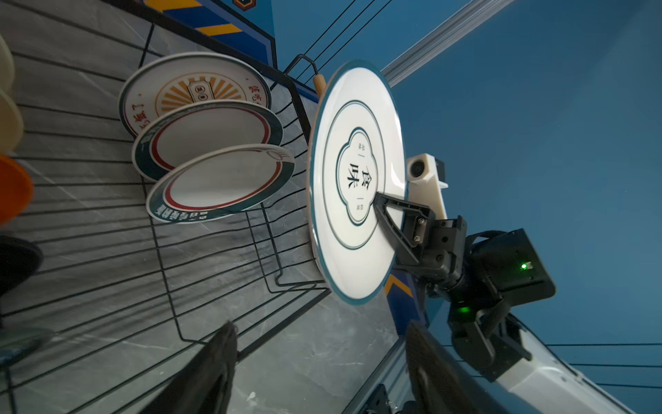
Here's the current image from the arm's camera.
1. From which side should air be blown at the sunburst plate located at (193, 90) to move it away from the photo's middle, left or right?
Right
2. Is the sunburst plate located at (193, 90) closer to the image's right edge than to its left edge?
No
